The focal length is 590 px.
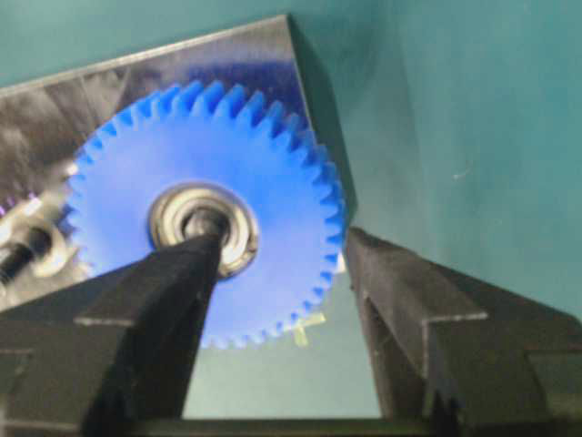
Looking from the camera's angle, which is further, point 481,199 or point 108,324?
point 481,199

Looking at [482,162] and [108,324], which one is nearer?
[108,324]

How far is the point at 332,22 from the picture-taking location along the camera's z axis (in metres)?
0.227

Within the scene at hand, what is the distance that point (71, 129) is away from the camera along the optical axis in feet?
0.792

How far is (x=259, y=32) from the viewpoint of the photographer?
0.225 meters

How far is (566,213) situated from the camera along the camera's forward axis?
0.255 m

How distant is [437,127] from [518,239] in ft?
0.213

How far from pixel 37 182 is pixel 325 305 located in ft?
0.455

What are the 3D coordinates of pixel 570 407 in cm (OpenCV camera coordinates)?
(3.7, 2.4, 7.8)

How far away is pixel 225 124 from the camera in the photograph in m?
0.163

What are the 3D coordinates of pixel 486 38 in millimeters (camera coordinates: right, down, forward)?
(76, -72, 226)

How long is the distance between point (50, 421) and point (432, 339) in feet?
0.185

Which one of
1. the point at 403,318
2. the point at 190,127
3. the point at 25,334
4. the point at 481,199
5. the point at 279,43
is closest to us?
the point at 25,334

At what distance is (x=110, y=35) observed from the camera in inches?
9.09

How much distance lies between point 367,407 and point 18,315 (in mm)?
243

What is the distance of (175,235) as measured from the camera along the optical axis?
17.8cm

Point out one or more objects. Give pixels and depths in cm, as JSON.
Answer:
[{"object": "gear", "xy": [274, 174], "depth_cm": 16.9}]

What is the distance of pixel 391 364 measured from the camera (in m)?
0.124
